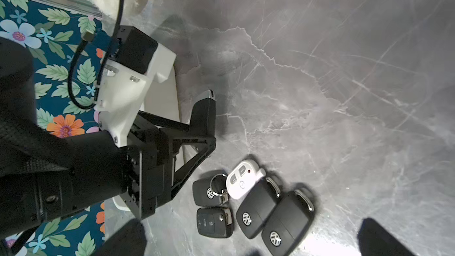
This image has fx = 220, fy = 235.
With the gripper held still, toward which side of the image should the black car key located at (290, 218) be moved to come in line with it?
left
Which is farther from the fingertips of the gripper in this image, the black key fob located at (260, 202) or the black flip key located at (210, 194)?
black flip key
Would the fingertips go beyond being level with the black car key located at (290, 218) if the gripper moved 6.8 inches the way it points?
yes
